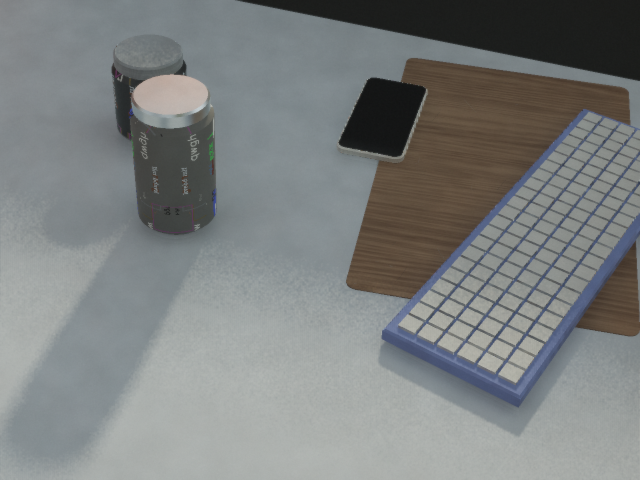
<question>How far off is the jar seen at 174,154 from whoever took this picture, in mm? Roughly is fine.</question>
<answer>Around 923 millimetres.</answer>
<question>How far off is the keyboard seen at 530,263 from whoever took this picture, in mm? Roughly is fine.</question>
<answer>Around 953 millimetres.</answer>
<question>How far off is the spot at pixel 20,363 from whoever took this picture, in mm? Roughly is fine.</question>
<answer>Around 857 millimetres.</answer>
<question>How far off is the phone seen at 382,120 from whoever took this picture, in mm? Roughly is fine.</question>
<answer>Around 1138 millimetres.</answer>
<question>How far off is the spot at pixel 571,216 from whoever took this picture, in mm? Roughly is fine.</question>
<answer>Around 1009 millimetres.</answer>
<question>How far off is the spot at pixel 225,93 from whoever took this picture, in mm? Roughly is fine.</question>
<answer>Around 1184 millimetres.</answer>
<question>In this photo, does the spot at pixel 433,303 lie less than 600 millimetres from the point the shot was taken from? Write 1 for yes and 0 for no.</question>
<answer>0</answer>
